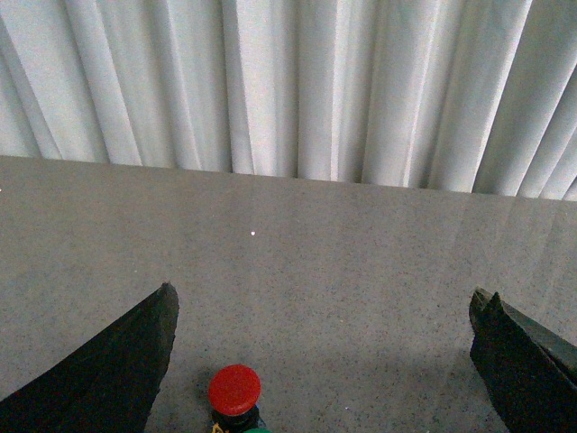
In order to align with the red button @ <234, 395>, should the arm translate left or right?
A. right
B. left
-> B
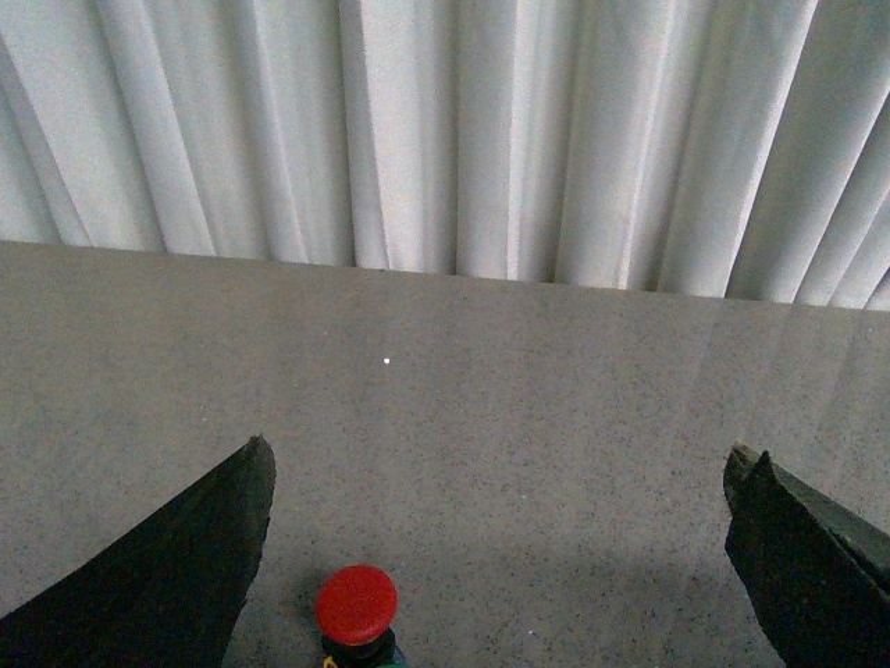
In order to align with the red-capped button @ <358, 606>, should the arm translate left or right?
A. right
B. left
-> B
